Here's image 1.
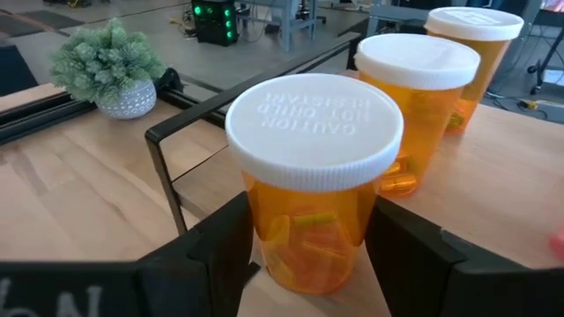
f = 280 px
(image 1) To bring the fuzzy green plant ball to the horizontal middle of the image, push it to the right.
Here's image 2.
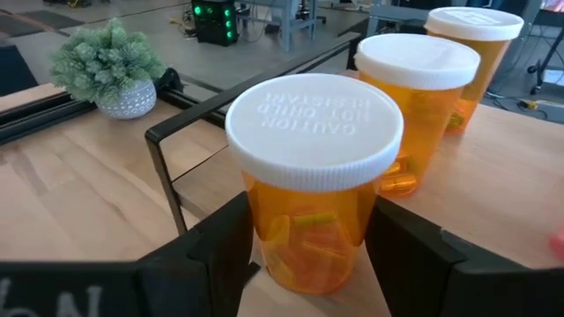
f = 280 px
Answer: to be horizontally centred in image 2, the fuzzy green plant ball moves right.
